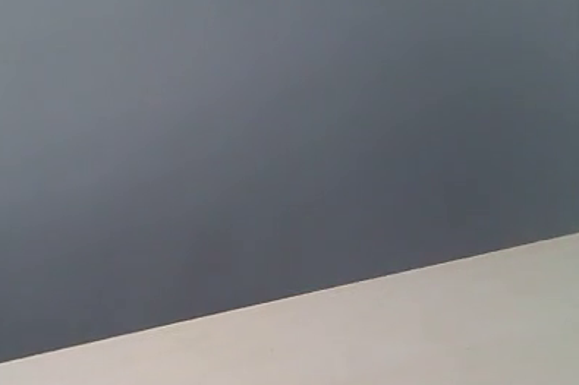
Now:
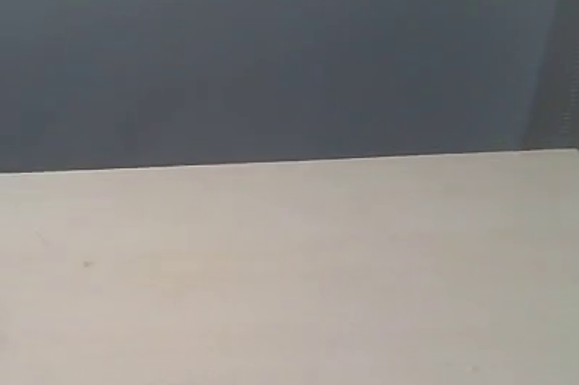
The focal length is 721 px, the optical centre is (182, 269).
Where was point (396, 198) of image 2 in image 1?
[465, 304]
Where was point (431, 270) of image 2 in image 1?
[513, 376]
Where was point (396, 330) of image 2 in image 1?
out of view
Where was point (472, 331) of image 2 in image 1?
out of view
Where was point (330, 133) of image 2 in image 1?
[392, 239]
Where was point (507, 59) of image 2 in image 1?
[553, 136]
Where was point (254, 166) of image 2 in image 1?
[320, 293]
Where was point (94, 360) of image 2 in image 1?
out of view
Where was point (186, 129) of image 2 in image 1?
[252, 261]
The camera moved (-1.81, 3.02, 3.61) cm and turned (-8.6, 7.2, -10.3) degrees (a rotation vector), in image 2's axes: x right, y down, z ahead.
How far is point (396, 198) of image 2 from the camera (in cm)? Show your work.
Same point in image 1: (465, 304)
Lens distortion: small
Without the rotation = (465, 304) rotated by (8.6, -7.2, 10.3) degrees = (364, 237)
Shift in y = 237 - 198 = 39 px
Pixels from centre = 237 - 269 = -32 px
Depth = (focal length * move down - pixels from centre * move ahead) / shift = (721 * 3.02 - (-32) * 3.61) / 39 = (2177.42 - (-115.52)) / 39 = 2292.94 / 39 = 58.8 cm
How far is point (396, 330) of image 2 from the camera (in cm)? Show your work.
Same point in image 1: out of view, so can't triangulate
Depth ~ 45.0 cm
